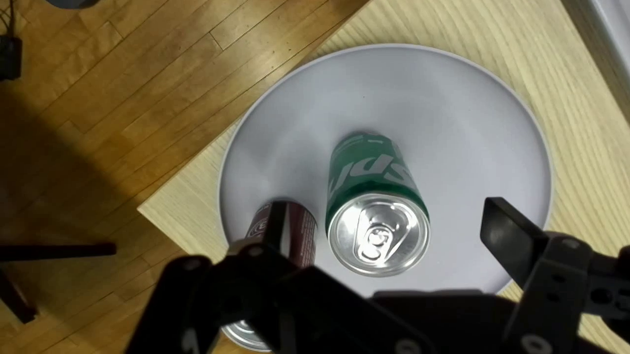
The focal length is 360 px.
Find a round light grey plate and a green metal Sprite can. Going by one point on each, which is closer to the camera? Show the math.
Round light grey plate: pixel (405, 91), depth ≈ 26.3 cm
Green metal Sprite can: pixel (377, 215), depth ≈ 18.5 cm
Compare the depths: 18.5 < 26.3
Closer to the camera: green metal Sprite can
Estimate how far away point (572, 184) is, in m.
0.29
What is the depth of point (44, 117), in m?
1.06
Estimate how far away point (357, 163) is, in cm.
21.5
